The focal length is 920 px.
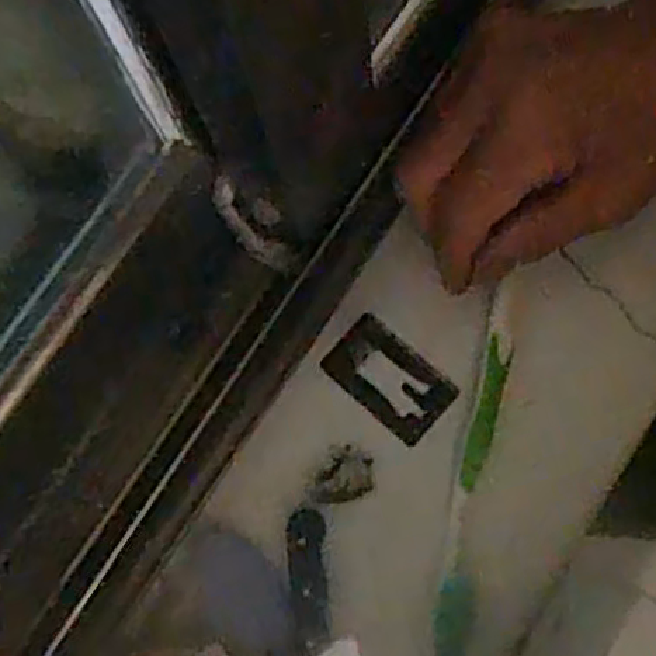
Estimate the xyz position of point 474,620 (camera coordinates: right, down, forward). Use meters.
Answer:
(0.052, 0.104, 0.322)

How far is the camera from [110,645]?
0.32 m

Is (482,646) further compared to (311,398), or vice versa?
(311,398)

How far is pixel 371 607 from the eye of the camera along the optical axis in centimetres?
33.1

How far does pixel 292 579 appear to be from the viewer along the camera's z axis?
33.4 cm

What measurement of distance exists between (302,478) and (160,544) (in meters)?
0.06

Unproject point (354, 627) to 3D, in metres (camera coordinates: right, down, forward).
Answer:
(0.010, 0.108, 0.329)

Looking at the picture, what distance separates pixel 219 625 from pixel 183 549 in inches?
1.19

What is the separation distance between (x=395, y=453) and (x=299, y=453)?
0.119 feet

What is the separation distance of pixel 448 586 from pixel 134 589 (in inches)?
4.43

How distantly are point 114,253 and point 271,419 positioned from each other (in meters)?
0.10

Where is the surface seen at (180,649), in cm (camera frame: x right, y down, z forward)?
(-5.2, 11.3, 32.3)

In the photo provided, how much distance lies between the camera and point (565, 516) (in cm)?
33.4

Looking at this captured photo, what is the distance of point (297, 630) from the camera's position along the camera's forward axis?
32.6 centimetres

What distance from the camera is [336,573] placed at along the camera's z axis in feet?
1.10

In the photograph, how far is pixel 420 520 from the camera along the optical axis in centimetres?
34.2

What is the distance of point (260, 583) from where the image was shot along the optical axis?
33.3 centimetres

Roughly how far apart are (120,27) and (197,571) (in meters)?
0.19

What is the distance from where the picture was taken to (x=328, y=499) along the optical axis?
0.34 meters

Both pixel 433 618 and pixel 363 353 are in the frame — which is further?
pixel 363 353
